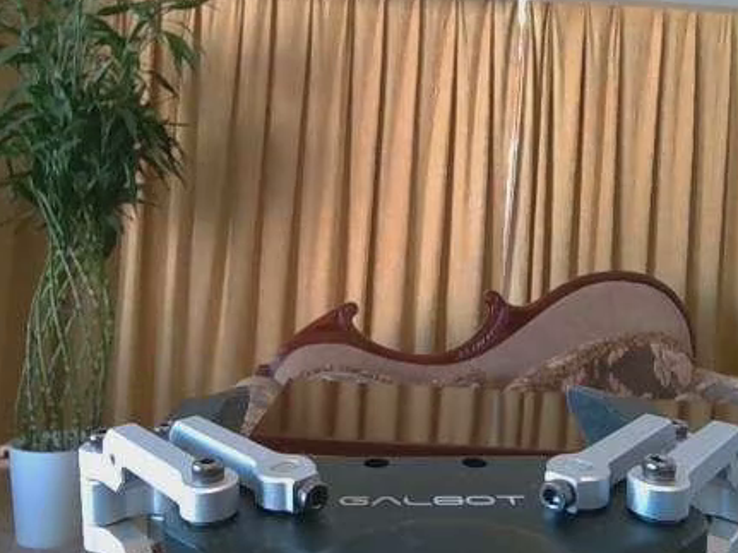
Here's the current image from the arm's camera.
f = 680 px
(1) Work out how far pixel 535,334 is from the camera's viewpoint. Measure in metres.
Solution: About 2.63 m.
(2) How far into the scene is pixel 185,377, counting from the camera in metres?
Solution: Its depth is about 3.18 m.
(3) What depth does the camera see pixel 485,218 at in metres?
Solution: Close to 3.16 m.
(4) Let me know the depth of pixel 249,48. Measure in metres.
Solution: I'd say 3.15 m.
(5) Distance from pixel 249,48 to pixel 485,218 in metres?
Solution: Estimated: 1.37 m.
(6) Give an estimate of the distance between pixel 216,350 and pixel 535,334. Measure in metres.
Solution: roughly 1.48 m
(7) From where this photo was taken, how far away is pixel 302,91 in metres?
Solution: The depth is 3.16 m.
